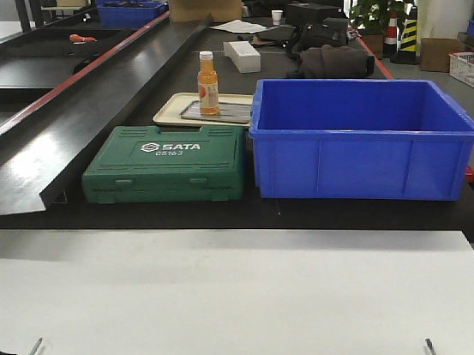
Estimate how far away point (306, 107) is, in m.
1.185
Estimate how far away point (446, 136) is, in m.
0.861
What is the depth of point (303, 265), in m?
0.822
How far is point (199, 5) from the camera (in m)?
2.702
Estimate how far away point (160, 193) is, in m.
0.919
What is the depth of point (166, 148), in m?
1.013
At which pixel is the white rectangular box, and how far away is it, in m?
(246, 59), 1.769 m
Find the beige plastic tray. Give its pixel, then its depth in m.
(171, 113), 1.380 m
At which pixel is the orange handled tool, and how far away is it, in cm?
(77, 39), 275.2 cm
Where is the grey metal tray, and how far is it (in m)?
(229, 111), 1.387 m
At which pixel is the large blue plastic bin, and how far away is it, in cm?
(323, 140), 86.3 cm
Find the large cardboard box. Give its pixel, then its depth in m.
(188, 2), 2.684 m
